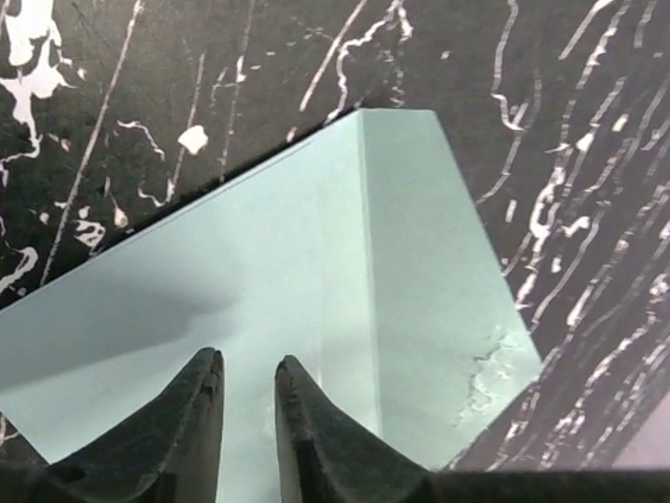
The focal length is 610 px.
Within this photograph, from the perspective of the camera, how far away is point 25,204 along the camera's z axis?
0.366 feet

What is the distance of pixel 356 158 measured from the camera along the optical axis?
0.540 ft

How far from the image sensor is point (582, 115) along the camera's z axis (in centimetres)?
23.1

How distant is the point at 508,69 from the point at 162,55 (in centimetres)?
11.2

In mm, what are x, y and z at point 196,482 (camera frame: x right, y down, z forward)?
(-21, 36, 89)

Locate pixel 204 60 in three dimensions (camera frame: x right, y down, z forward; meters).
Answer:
(-0.027, -0.038, 0.122)

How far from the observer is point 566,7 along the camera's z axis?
0.626 feet

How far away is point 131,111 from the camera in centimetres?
11.7

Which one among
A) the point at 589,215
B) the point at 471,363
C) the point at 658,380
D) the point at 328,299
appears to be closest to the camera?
the point at 328,299

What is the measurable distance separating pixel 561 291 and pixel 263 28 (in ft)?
0.77

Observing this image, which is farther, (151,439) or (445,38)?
(445,38)

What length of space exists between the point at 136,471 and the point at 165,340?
8.2 cm

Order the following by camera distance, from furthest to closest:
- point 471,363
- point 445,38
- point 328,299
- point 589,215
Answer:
point 589,215, point 471,363, point 328,299, point 445,38

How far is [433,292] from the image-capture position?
8.55 inches

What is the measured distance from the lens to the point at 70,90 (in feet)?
0.35

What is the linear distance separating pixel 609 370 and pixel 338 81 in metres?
0.39

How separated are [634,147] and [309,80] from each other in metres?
0.19

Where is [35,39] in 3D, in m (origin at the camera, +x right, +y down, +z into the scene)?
(-0.051, -0.036, 0.099)

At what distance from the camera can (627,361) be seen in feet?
1.57

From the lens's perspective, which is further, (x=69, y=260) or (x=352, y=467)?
(x=69, y=260)

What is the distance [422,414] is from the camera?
9.98 inches

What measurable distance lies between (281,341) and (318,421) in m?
0.09

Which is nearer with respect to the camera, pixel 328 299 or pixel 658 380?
pixel 328 299
